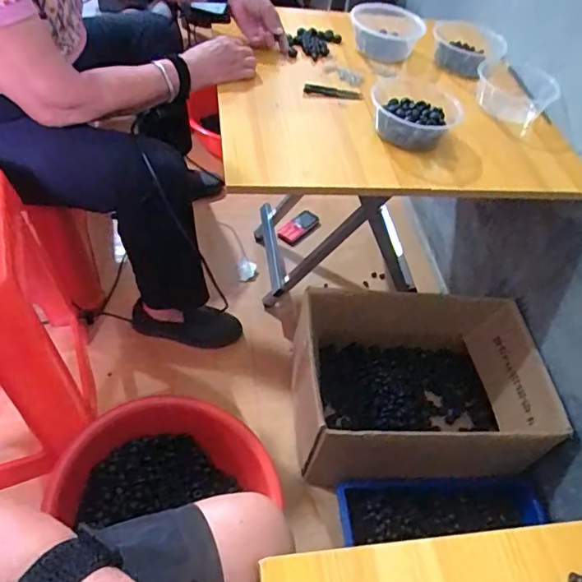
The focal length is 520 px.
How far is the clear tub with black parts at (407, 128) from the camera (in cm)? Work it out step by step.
Opposite edges: (374, 113), (463, 113)
Physical size ≈ 14.7 cm
Size in the image = 463 - 374 = 89 px
Depth = focal length × physical size / size in the image = 520 × 14.7 / 89 = 85.9 cm
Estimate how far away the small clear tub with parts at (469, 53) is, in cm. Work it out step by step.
Opposite edges: (434, 49), (507, 49)
Physical size ≈ 14.4 cm
Size in the image = 507 - 434 = 73 px
Depth = focal length × physical size / size in the image = 520 × 14.4 / 73 = 102.6 cm
